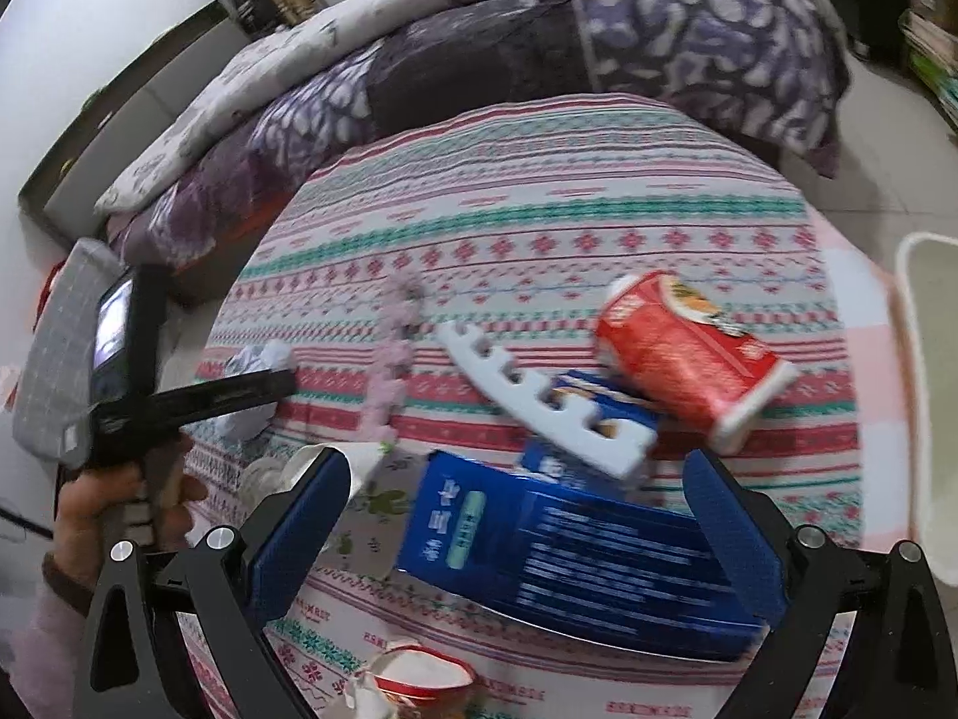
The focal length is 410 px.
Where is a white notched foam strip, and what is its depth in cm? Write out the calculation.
Pixel: (544, 410)
Edges: (522, 425), (549, 377)
Size in the image = sqrt((549 - 522)^2 + (425 - 377)^2) = 55 px
Real size: about 2.6 cm
Distance = focal length * real size / size in the image = 410 * 2.6 / 55 = 19.4 cm
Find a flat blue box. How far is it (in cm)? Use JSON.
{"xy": [573, 563], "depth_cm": 13.2}
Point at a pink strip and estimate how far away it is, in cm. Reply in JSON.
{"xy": [391, 363], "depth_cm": 26.9}
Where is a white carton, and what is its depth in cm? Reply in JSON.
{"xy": [360, 482], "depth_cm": 15.1}
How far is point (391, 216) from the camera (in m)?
0.34
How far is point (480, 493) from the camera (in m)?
0.15
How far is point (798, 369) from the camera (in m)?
0.18
